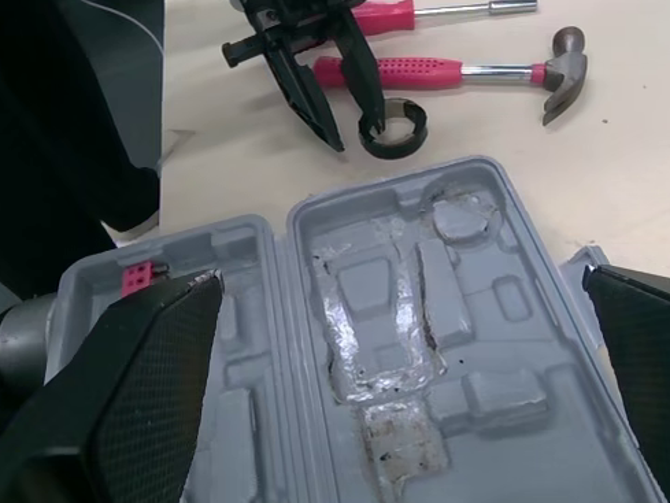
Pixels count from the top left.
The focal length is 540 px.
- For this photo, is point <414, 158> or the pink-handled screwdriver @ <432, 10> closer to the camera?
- Point <414, 158>
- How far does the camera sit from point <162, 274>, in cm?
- Approximately 29.7 centimeters
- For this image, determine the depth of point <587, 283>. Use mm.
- Approximately 103 millimeters
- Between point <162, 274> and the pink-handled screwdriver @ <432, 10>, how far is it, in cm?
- Approximately 26.9 centimeters
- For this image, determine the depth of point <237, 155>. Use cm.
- Approximately 35.3 centimeters
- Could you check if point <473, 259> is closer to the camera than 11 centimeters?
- No
